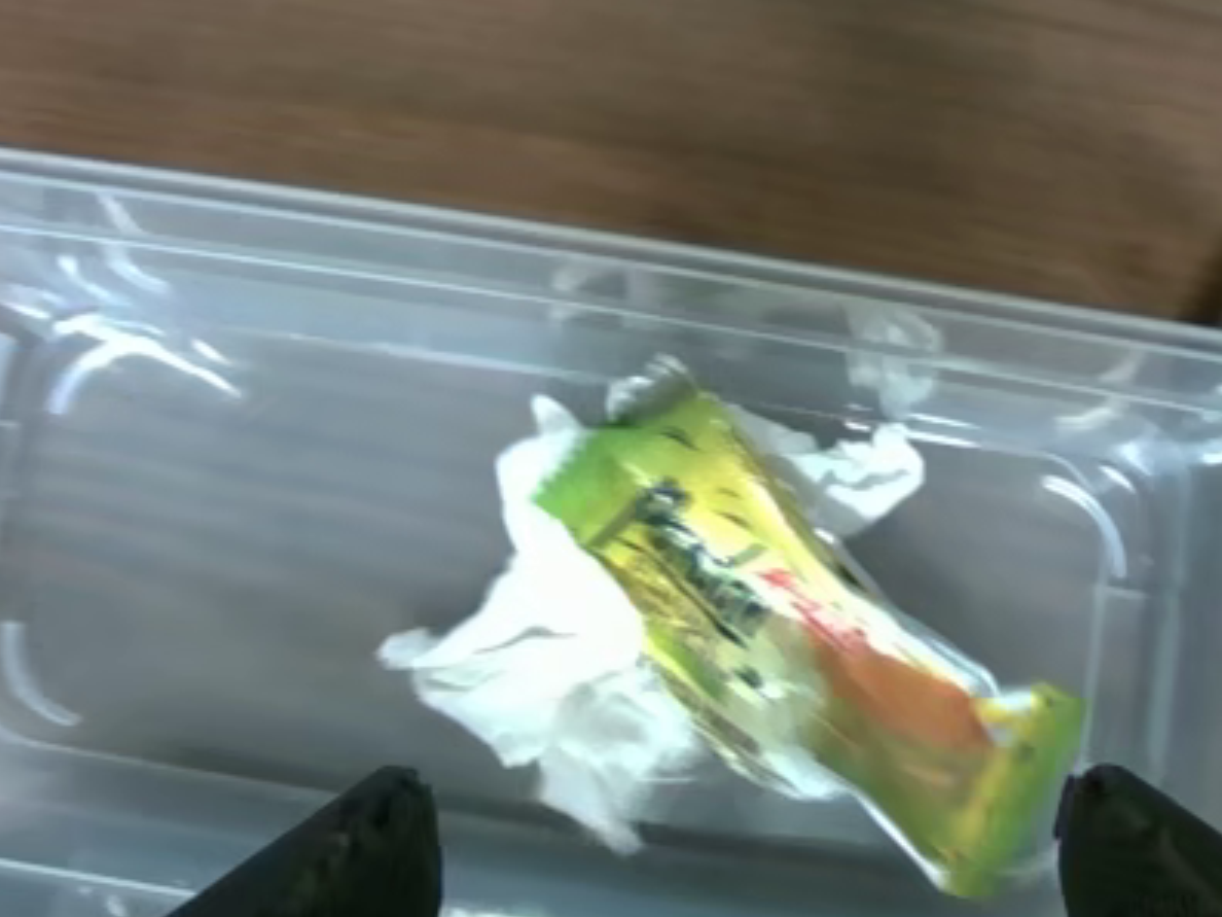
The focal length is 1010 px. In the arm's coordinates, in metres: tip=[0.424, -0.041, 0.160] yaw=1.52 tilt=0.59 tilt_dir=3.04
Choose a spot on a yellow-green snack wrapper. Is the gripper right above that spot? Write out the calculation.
Yellow-green snack wrapper: pixel (819, 690)
Going straight down, the gripper lands at: (716, 694)
Gap right in the picture ≈ 0.022 m
Gap up in the picture ≈ 0.001 m
Picture right, in the arm's axes = (cos(yaw), sin(yaw)) = (cos(1.52), sin(1.52)) = (0.051, 0.999)
Picture up, in the arm's axes = (-sin(yaw), cos(yaw)) = (-0.999, 0.051)
Move = gap right × picture right + gap up × picture up = 0.022 × (0.051, 0.999) + 0.001 × (-0.999, 0.051) = (0.000, 0.022) m
Goal = tip + move = (0.424, -0.041) + (0.000, 0.022) = (0.424, -0.019) m
Length of the move = √(0.000² + 0.022²) = 0.022 m
Lined up (within 0.02 m)? 0.022 ≥ 0.02, so no
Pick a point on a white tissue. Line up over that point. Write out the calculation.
White tissue: pixel (538, 674)
Going straight down, the gripper lands at: (716, 694)
Gap right in the picture ≈ -0.042 m
Gap up in the picture ≈ 0.002 m
Picture right, in the arm's axes = (cos(yaw), sin(yaw)) = (cos(1.52), sin(1.52)) = (0.051, 0.999)
Picture up, in the arm's axes = (-sin(yaw), cos(yaw)) = (-0.999, 0.051)
Move = gap right × picture right + gap up × picture up = -0.042 × (0.051, 0.999) + 0.002 × (-0.999, 0.051) = (-0.004, -0.042) m
Goal = tip + move = (0.424, -0.041) + (-0.004, -0.042) = (0.420, -0.083) m
Length of the move = √((-0.004)² + (-0.042)²) = 0.042 m
Lined up before the move (within 0.02 m)? 0.042 ≥ 0.02, so no
